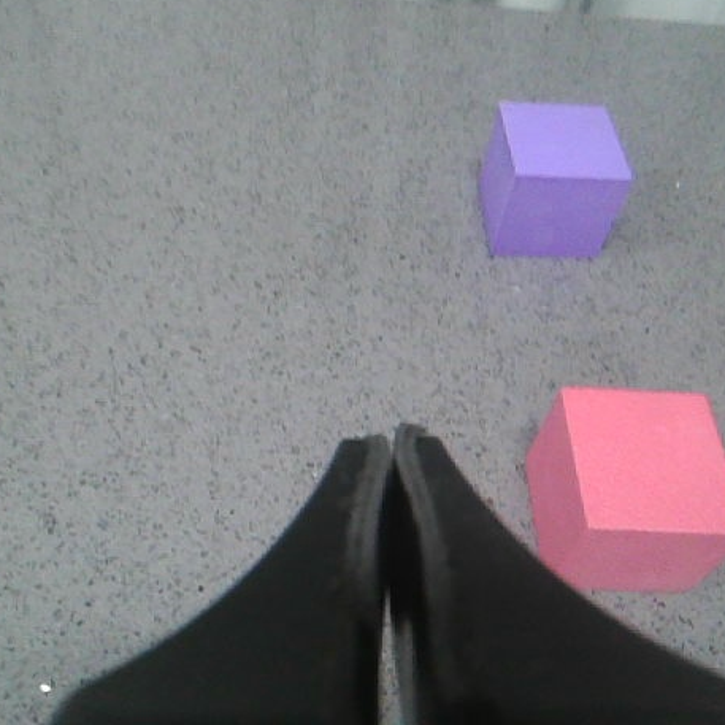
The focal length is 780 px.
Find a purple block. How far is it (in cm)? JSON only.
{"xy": [554, 184], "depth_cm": 39.2}
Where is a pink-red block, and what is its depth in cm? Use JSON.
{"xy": [635, 495], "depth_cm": 27.9}
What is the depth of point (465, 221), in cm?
44.7
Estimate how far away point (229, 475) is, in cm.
33.1
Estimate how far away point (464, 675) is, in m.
0.06
